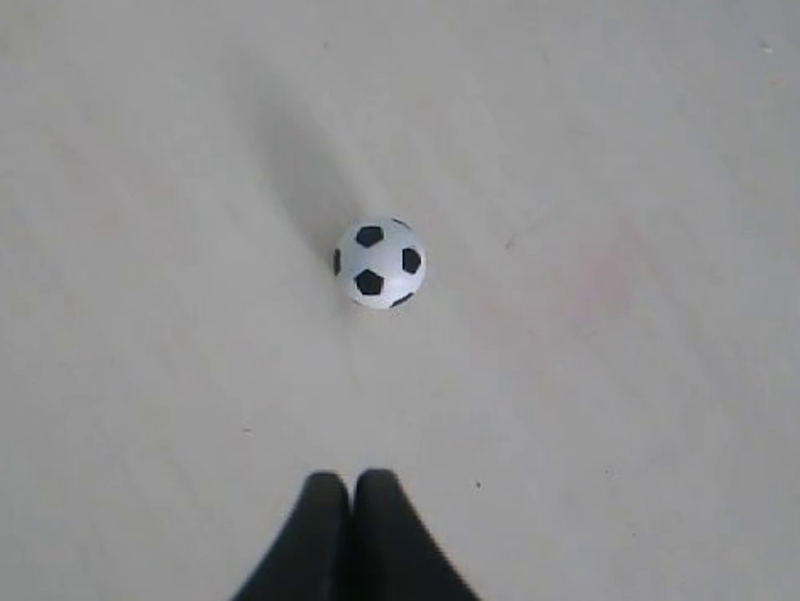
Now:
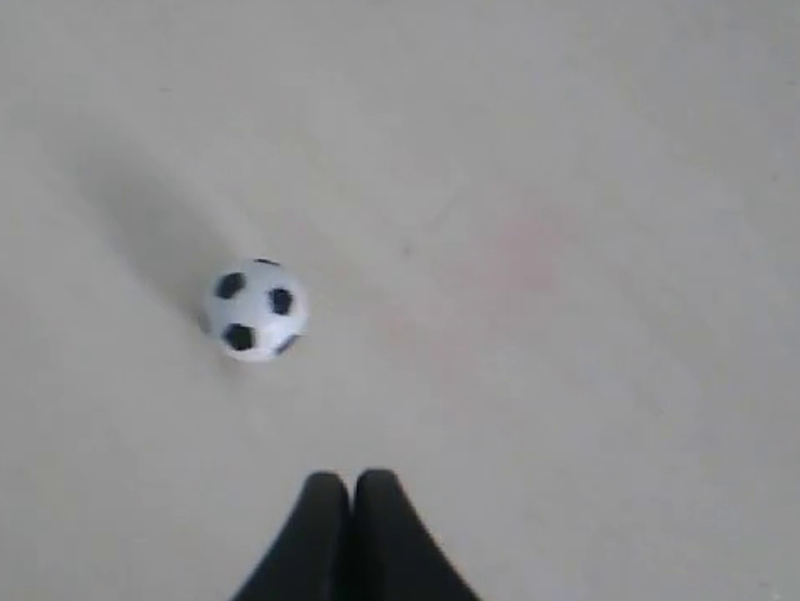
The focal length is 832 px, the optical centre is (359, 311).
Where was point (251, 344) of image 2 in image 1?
[378, 292]
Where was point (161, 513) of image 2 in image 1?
[268, 418]
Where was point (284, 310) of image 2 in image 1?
[411, 268]
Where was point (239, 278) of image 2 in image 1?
[379, 231]
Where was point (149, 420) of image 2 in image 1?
[272, 337]
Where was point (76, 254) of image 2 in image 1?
[236, 180]
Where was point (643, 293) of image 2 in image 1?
[707, 333]
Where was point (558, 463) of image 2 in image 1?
[605, 460]
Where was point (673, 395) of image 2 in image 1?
[715, 427]
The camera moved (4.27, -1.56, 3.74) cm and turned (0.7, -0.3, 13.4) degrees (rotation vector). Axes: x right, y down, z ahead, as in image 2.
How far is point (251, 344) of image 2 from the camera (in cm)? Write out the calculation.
Same point in image 1: (378, 292)
Lens distortion: small
Without the rotation = (378, 292) rotated by (-0.7, 0.3, -13.4) degrees = (379, 298)
Parallax in x = 379 - 251 = 128 px
Pixels from centre = 379 - 359 = 20 px
Depth = (focal length × move right - pixels from centre × move ahead) / parallax = (832 × 4.27 - 20 × 3.74) / 128 = (3552.64 - 74.8) / 128 = 3477.84 / 128 = 27.2 cm
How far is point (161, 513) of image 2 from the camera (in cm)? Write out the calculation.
Same point in image 1: (268, 418)
Lens distortion: small
Without the rotation = (268, 418) rotated by (-0.7, 0.3, -13.4) degrees = (301, 446)
Parallax in x = 301 - 161 = 140 px
Pixels from centre = 301 - 359 = -58 px
Depth = (focal length × move right - pixels from centre × move ahead) / parallax = (832 × 4.27 - (-58) × 3.74) / 140 = (3552.64 - (-216.92)) / 140 = 3769.56 / 140 = 26.9 cm
